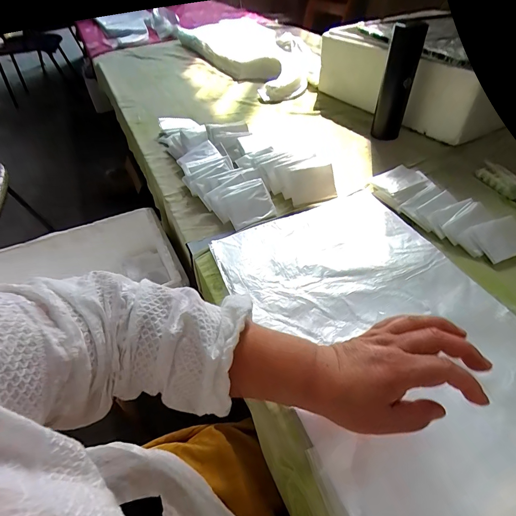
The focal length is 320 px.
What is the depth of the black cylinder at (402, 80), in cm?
69.6
